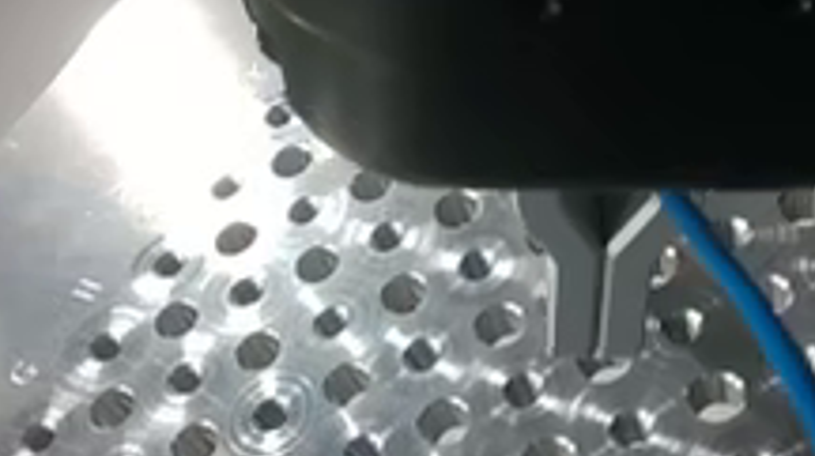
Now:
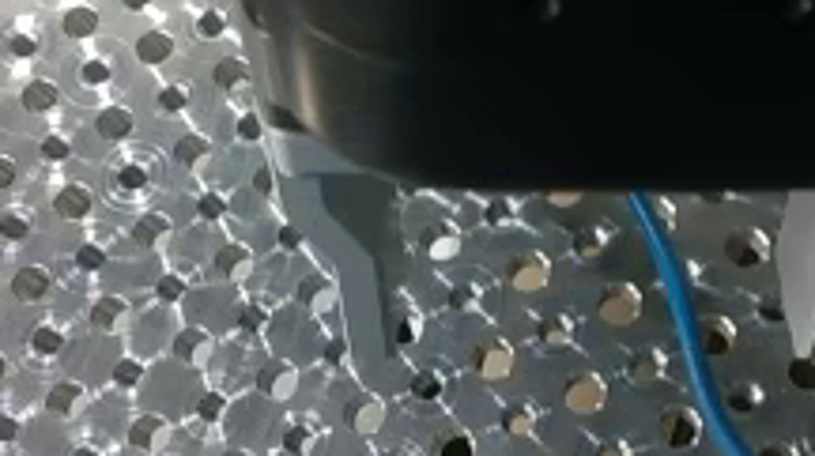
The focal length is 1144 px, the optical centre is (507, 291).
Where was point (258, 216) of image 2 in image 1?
out of view
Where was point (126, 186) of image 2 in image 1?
[260, 427]
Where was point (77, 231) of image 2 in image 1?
out of view
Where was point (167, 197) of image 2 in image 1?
[309, 442]
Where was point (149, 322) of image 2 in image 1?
out of view
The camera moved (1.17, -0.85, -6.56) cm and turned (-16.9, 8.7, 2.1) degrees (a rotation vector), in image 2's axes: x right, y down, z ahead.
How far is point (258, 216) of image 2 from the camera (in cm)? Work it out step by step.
Same point in image 1: out of view, so can't triangulate
Estimated depth: about 24.9 cm
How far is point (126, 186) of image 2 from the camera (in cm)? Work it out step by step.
Same point in image 1: (260, 427)
Lens distortion: small
Corrected for the turn = (260, 427) rotated by (16.9, -8.7, -2.1) degrees = (66, 98)
Disparity in y = 98 - 186 = -88 px
Pixels from centre = 98 - 291 = -193 px
Depth = (focal length * move down - pixels from centre * move ahead) / disparity = (1144 * (-0.85) - (-193) * (-6.56)) / (-88) = (-972.4 - 1266.08) / (-88) = -2238.48 / (-88) = 25.4 cm
